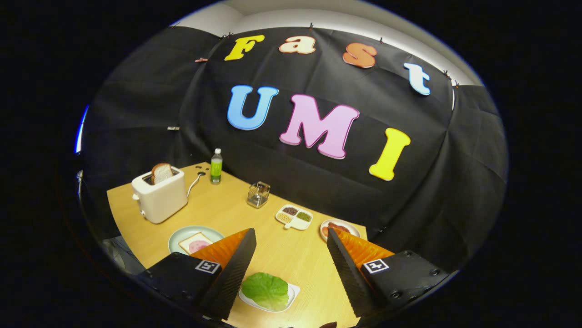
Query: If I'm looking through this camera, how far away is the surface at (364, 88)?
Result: 0.580 m
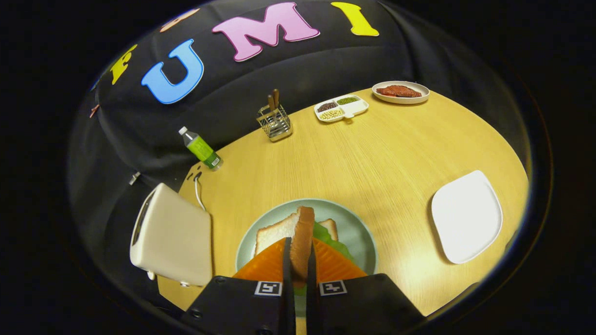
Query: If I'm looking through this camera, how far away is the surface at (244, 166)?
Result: 0.434 m
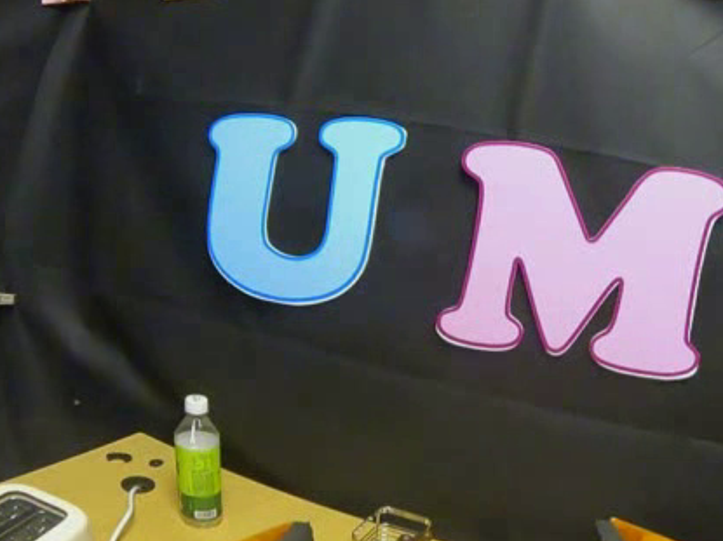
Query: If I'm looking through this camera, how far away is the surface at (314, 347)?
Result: 0.810 m
